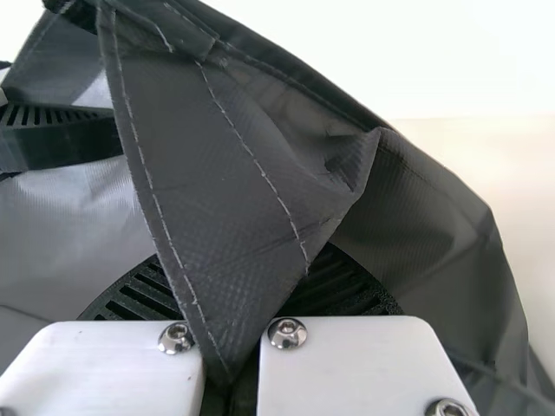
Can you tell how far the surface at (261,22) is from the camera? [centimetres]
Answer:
I'd say 46.4 cm.
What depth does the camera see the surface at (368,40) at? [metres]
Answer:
It's about 0.416 m away.
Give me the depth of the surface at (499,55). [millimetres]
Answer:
Depth: 362 mm.
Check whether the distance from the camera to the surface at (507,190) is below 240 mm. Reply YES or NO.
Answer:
NO.
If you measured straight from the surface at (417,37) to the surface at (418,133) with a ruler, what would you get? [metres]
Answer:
About 0.141 m.
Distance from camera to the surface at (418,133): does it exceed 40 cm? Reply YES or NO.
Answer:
YES.
